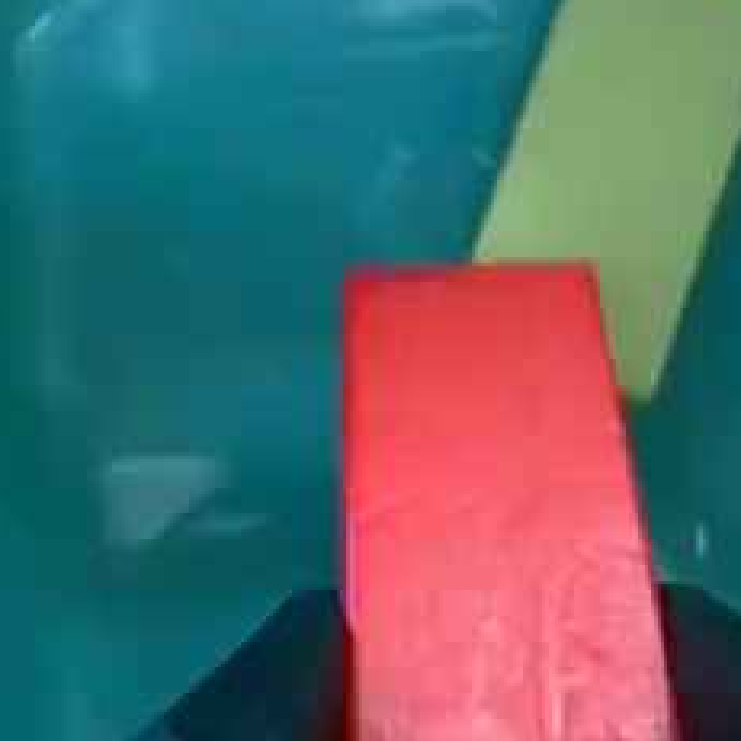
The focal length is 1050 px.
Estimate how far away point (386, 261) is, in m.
0.152
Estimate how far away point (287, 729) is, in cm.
7.4
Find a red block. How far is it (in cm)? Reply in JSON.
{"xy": [498, 546], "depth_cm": 10.3}
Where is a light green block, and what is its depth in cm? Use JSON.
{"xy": [630, 145], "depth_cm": 14.5}
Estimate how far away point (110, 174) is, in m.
0.148
